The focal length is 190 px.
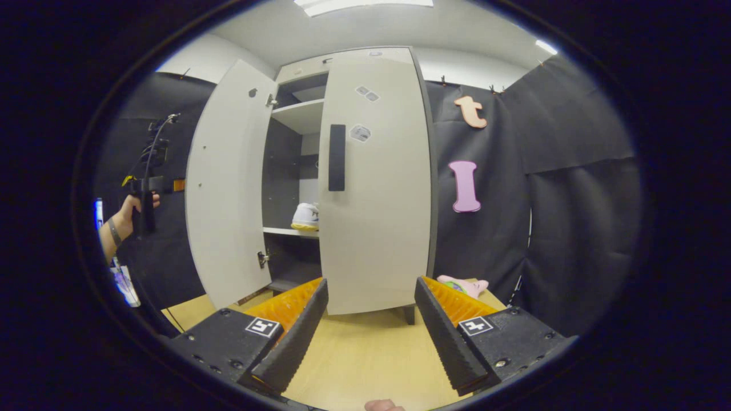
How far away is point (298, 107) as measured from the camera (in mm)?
480

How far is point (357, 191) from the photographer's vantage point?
15.10 inches

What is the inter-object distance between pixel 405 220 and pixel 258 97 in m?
0.61

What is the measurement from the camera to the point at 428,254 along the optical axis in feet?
1.39

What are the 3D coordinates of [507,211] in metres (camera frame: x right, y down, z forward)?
(0.810, 0.010, 0.828)

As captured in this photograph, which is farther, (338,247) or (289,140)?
(289,140)

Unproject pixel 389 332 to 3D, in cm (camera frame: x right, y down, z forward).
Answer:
(6.7, 40.5, 41.8)

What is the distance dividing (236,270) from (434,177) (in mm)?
576

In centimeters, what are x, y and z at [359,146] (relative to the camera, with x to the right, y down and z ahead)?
(-1.6, -15.6, 37.9)

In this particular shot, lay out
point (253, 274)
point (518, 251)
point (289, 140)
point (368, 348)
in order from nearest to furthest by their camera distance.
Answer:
point (368, 348) < point (253, 274) < point (289, 140) < point (518, 251)

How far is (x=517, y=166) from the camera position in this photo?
2.600ft

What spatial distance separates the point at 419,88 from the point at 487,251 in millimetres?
982

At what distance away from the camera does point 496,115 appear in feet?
2.64

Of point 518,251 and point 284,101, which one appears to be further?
point 518,251

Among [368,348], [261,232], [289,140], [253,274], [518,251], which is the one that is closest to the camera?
[368,348]

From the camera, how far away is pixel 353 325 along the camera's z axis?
45.8 centimetres

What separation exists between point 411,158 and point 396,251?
0.24 metres

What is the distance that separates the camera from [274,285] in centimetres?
48.7

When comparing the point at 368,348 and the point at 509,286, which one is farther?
the point at 509,286

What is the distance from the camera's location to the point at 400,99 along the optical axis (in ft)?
1.27

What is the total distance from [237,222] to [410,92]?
60.8 centimetres

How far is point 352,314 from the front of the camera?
0.52 meters

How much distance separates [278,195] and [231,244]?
0.935ft
